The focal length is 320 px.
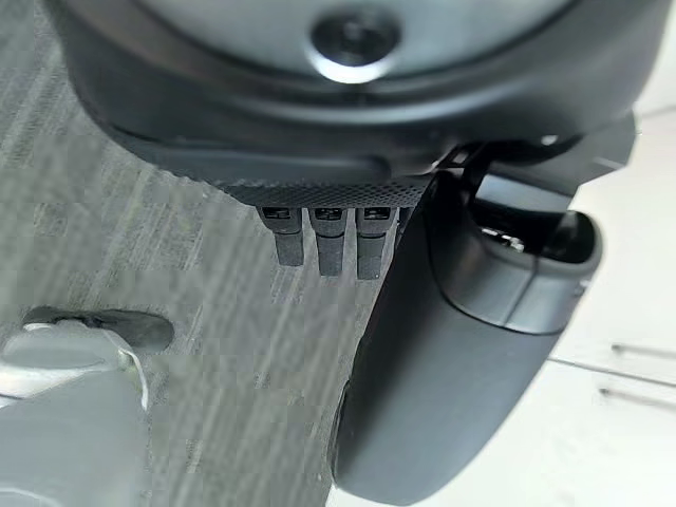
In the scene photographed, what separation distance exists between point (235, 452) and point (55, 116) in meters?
0.588

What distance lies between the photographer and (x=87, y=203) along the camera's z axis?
0.442m

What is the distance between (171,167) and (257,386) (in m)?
0.601

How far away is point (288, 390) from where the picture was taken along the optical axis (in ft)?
2.065

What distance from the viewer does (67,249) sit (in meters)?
0.434

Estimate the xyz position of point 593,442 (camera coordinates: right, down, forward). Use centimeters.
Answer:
(29.1, 21.3, 38.4)

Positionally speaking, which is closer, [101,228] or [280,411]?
[101,228]

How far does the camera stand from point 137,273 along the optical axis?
0.479m

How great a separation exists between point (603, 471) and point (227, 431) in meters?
0.555

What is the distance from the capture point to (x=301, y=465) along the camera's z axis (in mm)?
657

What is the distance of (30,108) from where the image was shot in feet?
1.324

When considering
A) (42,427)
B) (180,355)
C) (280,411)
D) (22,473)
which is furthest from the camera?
(280,411)

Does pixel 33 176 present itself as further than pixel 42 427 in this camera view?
Yes

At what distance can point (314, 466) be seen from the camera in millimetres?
672

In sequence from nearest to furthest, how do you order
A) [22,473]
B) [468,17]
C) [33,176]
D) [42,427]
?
1. [468,17]
2. [22,473]
3. [42,427]
4. [33,176]

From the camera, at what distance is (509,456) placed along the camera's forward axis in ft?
1.469

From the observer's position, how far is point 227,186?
0.086 meters

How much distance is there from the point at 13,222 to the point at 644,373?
794 millimetres

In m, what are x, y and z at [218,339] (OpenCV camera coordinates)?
(-0.231, 0.127, 0.549)

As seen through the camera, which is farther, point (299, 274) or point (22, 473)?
point (299, 274)

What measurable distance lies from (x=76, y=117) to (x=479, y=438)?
23.21 inches

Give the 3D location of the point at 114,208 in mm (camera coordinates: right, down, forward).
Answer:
(-341, -82, 459)
